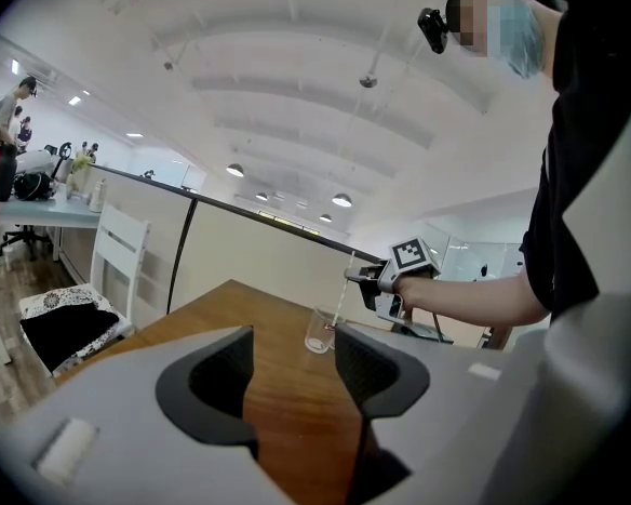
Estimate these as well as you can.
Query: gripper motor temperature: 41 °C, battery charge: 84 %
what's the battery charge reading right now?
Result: the battery charge is at 84 %.
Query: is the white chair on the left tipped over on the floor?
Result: no, it's upright
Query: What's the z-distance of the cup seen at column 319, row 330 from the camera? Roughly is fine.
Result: 36 centimetres
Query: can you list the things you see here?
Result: there's a wooden table, a clear cup, a straw-like stick, a white chair, a low partition, ceiling lights, black gripper jaws and some people.
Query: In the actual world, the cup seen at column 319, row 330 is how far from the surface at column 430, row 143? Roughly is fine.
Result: 406 centimetres
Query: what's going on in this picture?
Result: a person in a dark top and a face mask is using a hand-held gripper with a marker cube on it near a clear cup on a wooden table in a big white room.
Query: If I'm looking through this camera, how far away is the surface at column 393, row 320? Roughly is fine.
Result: 27 centimetres
